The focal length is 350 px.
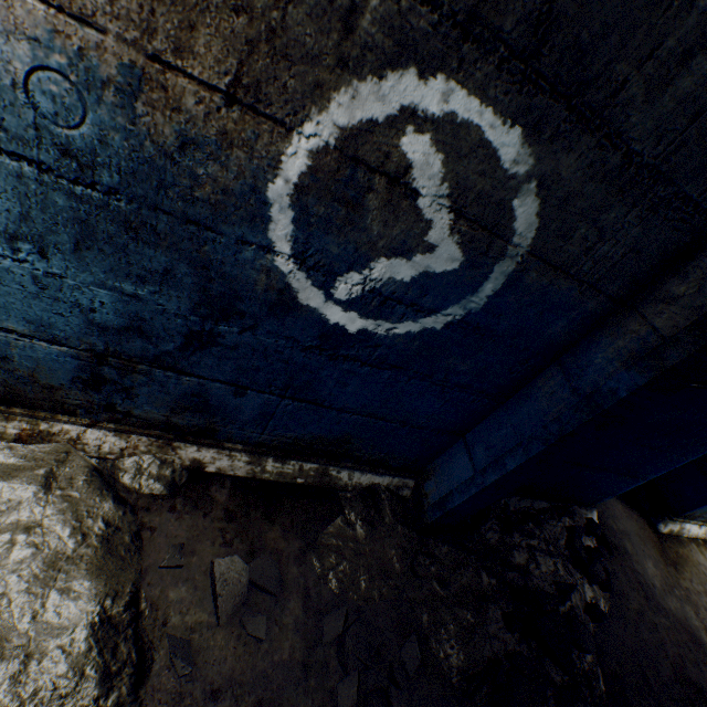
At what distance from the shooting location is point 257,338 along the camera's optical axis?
131cm

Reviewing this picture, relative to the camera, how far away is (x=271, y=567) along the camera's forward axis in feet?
5.33

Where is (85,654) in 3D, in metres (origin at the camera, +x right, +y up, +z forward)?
(-0.87, -0.97, 1.14)

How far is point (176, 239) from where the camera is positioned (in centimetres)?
102

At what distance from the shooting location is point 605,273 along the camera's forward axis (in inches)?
48.9

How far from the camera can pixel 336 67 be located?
2.57ft

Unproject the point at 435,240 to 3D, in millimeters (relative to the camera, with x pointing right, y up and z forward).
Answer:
(255, 351, 1096)

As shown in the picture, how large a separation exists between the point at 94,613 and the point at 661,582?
3.85m

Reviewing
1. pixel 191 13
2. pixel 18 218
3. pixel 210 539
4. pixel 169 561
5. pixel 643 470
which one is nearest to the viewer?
pixel 191 13

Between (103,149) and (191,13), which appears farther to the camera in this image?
(103,149)

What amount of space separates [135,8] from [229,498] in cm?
178

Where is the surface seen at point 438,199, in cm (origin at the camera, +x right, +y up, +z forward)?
(24, 44, 101)

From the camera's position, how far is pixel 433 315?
131 cm

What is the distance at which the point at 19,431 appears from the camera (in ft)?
4.87

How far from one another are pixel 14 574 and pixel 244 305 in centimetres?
120

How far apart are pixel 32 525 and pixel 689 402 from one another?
3.06 m

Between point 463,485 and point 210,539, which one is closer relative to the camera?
point 210,539

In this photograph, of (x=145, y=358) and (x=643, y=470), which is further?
(x=643, y=470)

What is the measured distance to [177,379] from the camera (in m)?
1.43

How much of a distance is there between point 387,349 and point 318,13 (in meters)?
0.99

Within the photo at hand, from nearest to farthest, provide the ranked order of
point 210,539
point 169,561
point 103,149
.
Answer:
point 103,149
point 169,561
point 210,539

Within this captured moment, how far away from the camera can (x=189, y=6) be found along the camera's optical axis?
2.28 ft

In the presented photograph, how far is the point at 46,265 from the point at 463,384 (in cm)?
157
